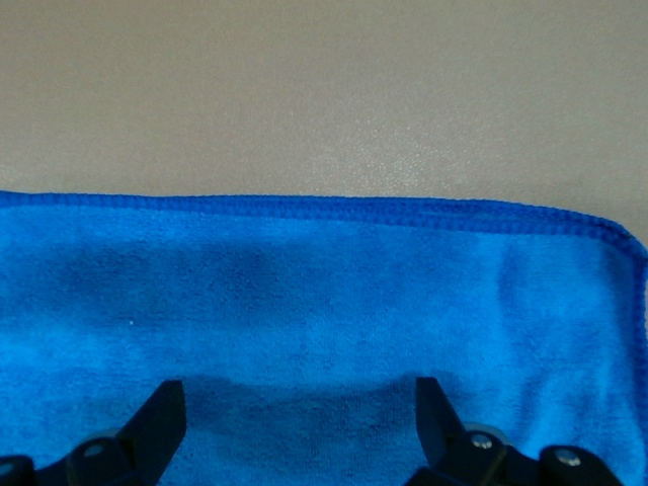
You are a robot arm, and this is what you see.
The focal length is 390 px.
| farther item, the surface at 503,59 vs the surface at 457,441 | The surface at 503,59 |
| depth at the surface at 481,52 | 6 in |
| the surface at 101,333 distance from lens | 6 in |
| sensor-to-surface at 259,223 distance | 6 in |
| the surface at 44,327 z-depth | 6 in |
